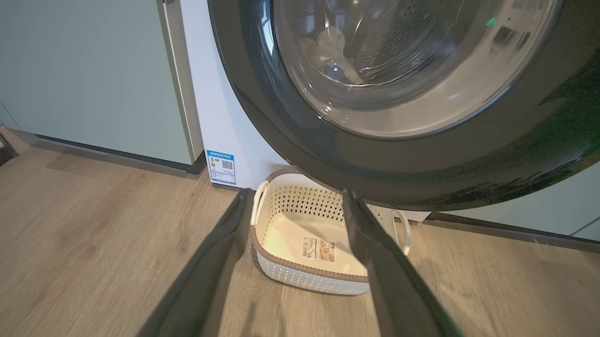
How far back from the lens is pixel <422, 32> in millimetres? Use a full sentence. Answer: The scene depth at pixel <422, 32> is 330 mm.
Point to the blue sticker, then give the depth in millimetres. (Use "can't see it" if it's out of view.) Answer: <221, 166>, 572 mm
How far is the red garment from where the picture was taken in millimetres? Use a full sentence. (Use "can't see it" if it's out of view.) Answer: can't see it
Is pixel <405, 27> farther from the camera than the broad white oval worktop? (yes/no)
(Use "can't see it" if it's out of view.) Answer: can't see it
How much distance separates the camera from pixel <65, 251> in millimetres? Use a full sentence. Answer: Pixel <65, 251> has a depth from the camera of 480 mm.
